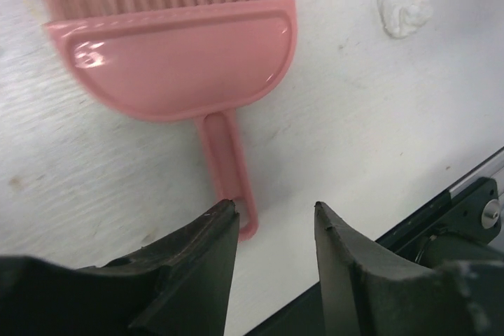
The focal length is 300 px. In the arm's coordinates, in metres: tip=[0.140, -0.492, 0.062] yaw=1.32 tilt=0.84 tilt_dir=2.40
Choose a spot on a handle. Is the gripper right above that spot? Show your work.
Handle: pixel (217, 124)
Where the gripper would land: (245, 189)
Offset right in the picture: about -0.016 m
Offset up in the picture: about 0.039 m
Picture right, in the arm's axes = (cos(yaw), sin(yaw)) = (cos(1.32), sin(1.32)) = (0.248, 0.969)
Picture up, in the arm's axes = (-sin(yaw), cos(yaw)) = (-0.969, 0.248)
Move = offset right * picture right + offset up * picture up = -0.016 * (0.248, 0.969) + 0.039 * (-0.969, 0.248) = (-0.042, -0.006) m
Target = tip + move = (0.140, -0.492) + (-0.042, -0.006) = (0.098, -0.498) m
Length of the move = sqrt((-0.042)^2 + (-0.006)^2) = 0.042 m
Lined up (within 0.02 m)? 0.042 >= 0.02, so no
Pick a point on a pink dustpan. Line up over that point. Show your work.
Pink dustpan: pixel (182, 63)
Where the gripper would land: (245, 189)
Offset right in the picture: about -0.034 m
Offset up in the picture: about 0.071 m
Picture right, in the arm's axes = (cos(yaw), sin(yaw)) = (cos(1.32), sin(1.32)) = (0.248, 0.969)
Picture up, in the arm's axes = (-sin(yaw), cos(yaw)) = (-0.969, 0.248)
Move = offset right * picture right + offset up * picture up = -0.034 * (0.248, 0.969) + 0.071 * (-0.969, 0.248) = (-0.077, -0.015) m
Target = tip + move = (0.140, -0.492) + (-0.077, -0.015) = (0.063, -0.507) m
Length of the move = sqrt((-0.077)^2 + (-0.015)^2) = 0.078 m
Lined up before the move (within 0.02 m)? 0.078 >= 0.02, so no
